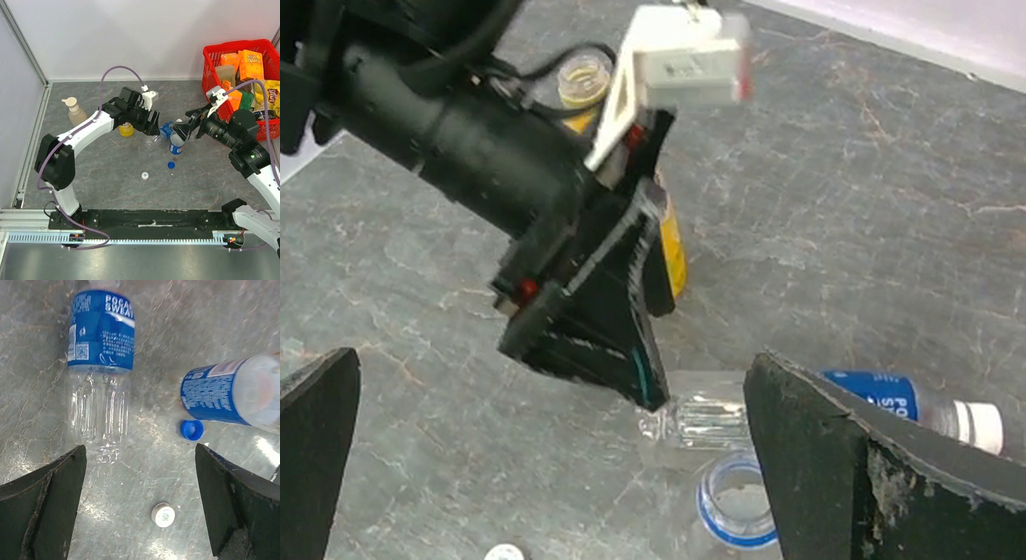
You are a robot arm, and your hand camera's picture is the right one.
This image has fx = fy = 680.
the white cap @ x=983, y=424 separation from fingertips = 344mm
